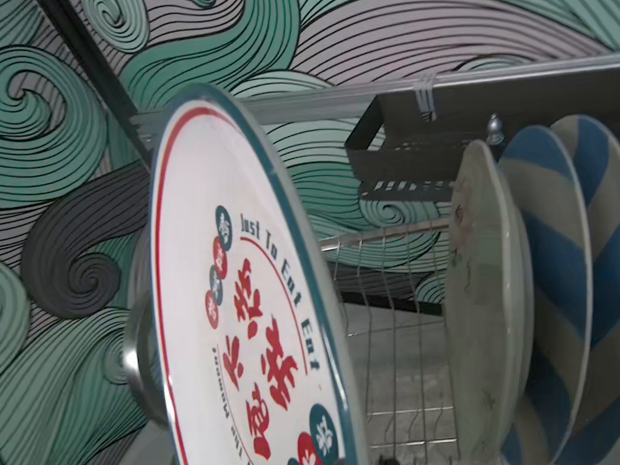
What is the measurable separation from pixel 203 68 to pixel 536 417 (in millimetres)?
621

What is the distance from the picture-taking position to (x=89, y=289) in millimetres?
739

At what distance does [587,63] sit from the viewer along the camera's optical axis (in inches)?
14.86

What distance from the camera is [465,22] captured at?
16.88 inches

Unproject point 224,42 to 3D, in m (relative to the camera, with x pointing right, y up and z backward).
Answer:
(-0.114, 0.248, -0.596)

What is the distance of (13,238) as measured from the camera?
0.65m

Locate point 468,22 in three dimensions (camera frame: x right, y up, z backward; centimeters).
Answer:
(17.6, 21.5, -42.8)

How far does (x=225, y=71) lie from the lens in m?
0.63

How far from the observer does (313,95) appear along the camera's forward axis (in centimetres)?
55.3

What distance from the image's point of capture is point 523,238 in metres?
0.19

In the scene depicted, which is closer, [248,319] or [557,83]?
[248,319]

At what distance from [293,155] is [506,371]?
0.55 metres

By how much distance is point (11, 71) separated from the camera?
653 millimetres

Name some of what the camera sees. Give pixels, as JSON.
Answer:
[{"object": "cream plate", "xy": [482, 319]}]

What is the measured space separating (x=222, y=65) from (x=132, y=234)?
0.35 meters

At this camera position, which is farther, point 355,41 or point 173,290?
point 355,41

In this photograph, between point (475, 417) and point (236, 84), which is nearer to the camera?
point (475, 417)

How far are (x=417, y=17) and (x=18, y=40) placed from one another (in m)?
0.58
